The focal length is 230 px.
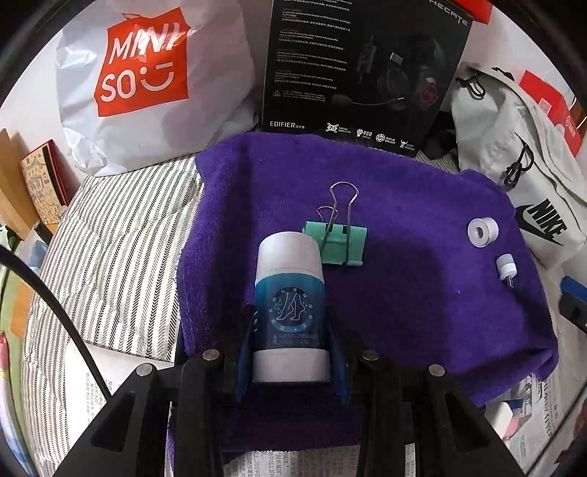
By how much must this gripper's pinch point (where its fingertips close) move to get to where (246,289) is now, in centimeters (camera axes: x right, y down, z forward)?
(-2.6, -1.4, 0.2)

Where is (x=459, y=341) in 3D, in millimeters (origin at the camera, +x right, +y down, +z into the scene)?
(127, 65, 125)

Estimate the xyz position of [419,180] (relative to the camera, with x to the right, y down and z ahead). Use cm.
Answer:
(12.7, -7.3, 18.5)

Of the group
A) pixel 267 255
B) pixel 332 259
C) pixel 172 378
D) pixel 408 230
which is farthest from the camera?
pixel 408 230

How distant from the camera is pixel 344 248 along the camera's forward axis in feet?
0.469

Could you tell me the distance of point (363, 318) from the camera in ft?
0.427

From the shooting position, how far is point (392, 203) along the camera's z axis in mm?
187

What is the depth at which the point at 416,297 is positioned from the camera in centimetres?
14.1

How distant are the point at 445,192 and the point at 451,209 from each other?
20mm

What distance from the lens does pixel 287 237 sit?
113mm

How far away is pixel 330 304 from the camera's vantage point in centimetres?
13.2

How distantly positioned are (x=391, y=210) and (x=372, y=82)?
14.2 cm

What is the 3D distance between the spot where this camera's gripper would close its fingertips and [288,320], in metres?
0.041

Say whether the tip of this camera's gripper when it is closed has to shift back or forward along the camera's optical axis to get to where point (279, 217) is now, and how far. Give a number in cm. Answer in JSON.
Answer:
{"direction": "forward", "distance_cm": 3.2}

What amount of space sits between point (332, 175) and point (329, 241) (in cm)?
7.4

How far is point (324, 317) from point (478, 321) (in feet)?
0.498

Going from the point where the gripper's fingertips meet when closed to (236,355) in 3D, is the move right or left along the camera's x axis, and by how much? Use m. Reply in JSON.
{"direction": "left", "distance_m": 0.019}

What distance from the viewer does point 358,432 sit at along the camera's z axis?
9.2cm

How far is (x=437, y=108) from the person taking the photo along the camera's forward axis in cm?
18.6

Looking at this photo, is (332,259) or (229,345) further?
(332,259)

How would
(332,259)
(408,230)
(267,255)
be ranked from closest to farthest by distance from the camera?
(267,255)
(332,259)
(408,230)

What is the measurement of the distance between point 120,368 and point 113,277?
0.222ft

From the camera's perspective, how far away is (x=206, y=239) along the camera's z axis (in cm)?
11.5

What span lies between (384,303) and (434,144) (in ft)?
0.944

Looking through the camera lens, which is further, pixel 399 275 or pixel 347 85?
pixel 347 85

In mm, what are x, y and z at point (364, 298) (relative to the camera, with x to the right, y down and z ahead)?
(48, 28, 137)

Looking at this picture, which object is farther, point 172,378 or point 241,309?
point 241,309
